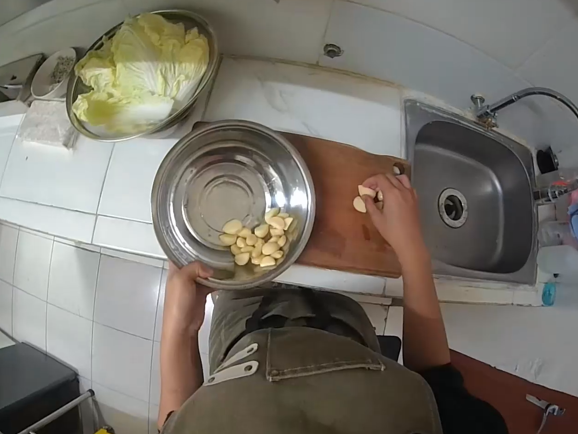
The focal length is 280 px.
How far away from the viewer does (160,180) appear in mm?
313

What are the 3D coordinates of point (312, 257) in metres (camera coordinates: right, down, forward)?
(0.040, 0.067, 0.470)

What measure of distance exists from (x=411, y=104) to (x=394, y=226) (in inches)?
13.77

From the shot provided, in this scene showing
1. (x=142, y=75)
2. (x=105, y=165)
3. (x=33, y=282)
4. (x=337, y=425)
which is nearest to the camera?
(x=337, y=425)

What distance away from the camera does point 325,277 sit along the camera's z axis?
0.47 meters

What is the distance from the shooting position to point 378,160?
0.52 metres

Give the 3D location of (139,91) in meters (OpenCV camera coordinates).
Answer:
(-0.232, -0.203, 0.369)

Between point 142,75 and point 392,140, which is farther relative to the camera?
point 392,140

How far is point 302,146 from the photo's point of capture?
0.51 metres

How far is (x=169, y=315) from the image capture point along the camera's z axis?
302mm

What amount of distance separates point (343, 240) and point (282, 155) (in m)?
0.18

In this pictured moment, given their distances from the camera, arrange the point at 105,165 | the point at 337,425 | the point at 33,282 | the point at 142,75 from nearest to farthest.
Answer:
the point at 337,425 → the point at 142,75 → the point at 105,165 → the point at 33,282

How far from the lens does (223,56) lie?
21.26 inches

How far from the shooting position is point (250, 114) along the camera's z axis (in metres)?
0.52

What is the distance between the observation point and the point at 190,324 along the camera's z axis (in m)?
0.32

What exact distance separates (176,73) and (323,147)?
0.28m

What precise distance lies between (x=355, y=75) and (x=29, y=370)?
2.12 metres

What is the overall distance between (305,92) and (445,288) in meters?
0.49

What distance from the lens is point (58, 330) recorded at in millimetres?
1170

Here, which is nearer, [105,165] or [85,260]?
[105,165]

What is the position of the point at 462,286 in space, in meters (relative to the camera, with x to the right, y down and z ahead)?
(0.373, 0.140, 0.507)

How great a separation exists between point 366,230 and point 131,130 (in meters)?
0.43
